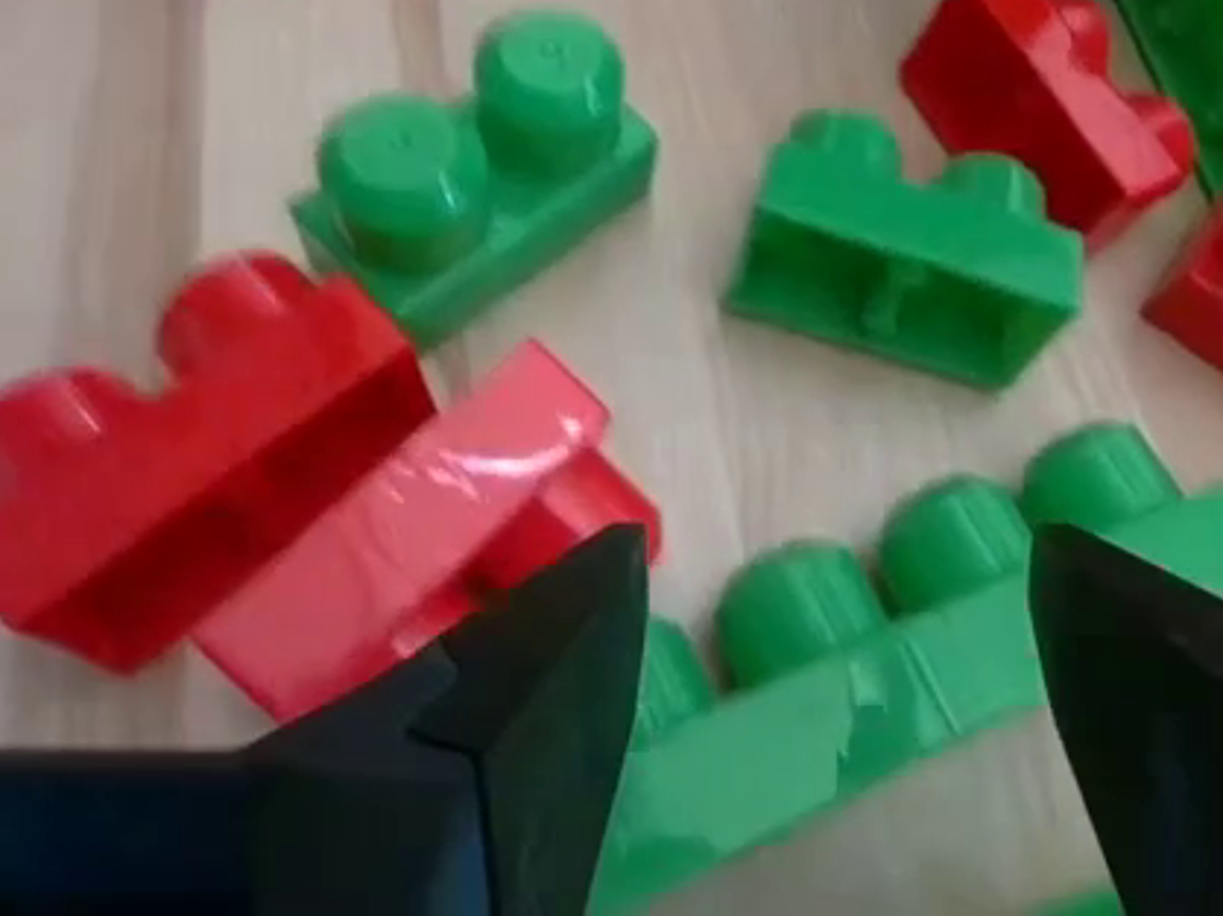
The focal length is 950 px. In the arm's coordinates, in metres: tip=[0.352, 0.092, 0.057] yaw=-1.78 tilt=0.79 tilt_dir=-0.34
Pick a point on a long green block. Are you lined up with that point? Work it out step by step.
Long green block: pixel (876, 677)
Where the gripper would land if lowered straight down: (780, 629)
Error right in the image ≈ 0.014 m
Error up in the image ≈ -0.007 m
Image right, in the arm's axes = (cos(yaw), sin(yaw)) = (cos(-1.78), sin(-1.78)) = (-0.208, -0.978)
Image up, in the arm's axes = (-sin(yaw), cos(yaw)) = (0.978, -0.208)
Move = error right * image right + error up * image up = 0.014 * (-0.208, -0.978) + (-0.007) * (0.978, -0.208) = (-0.010, -0.012) m
New position = tip + move = (0.352, 0.092) + (-0.010, -0.012) = (0.342, 0.080) m
Distance to move = sqrt((-0.010)^2 + (-0.012)^2) = 0.016 m
Lined up (within 0.02 m)? 0.016 < 0.02, so yes
